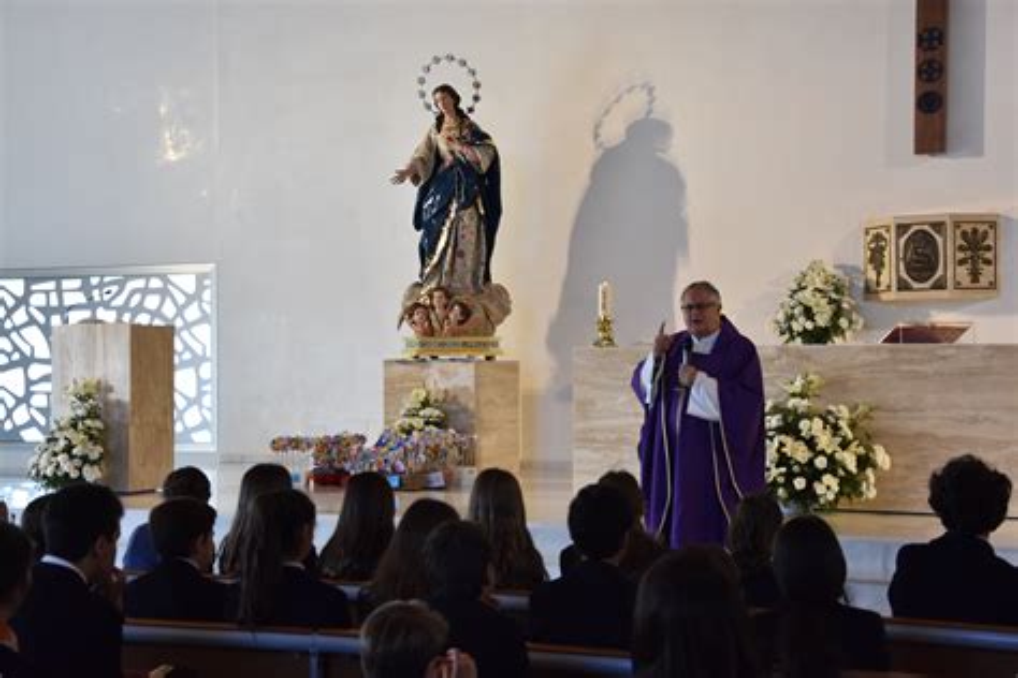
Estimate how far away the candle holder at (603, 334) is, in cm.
1052.3
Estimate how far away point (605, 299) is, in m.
10.926
